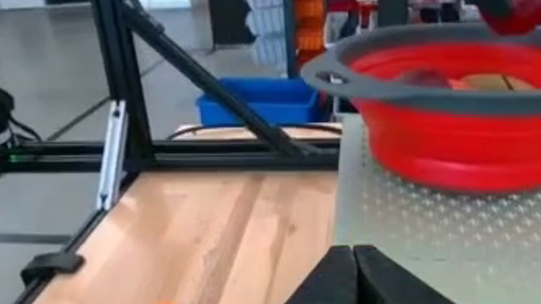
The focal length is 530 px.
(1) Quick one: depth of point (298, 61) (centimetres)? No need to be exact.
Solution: 278 centimetres.
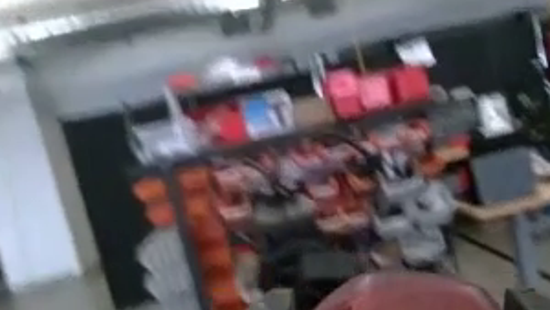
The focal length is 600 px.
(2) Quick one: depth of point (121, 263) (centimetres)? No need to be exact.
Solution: 461 centimetres.
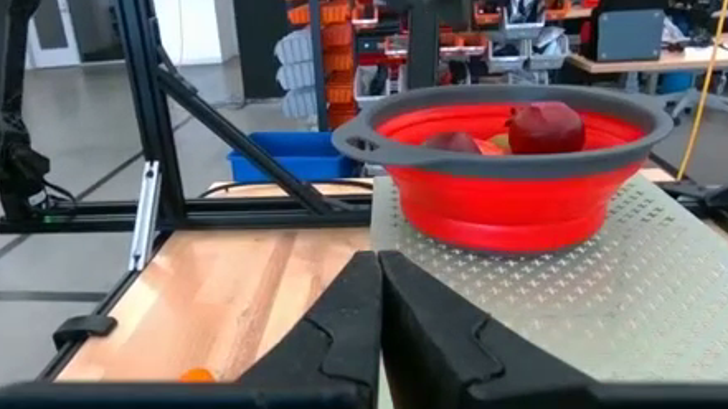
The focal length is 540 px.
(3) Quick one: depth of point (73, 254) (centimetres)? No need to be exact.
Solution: 246 centimetres.
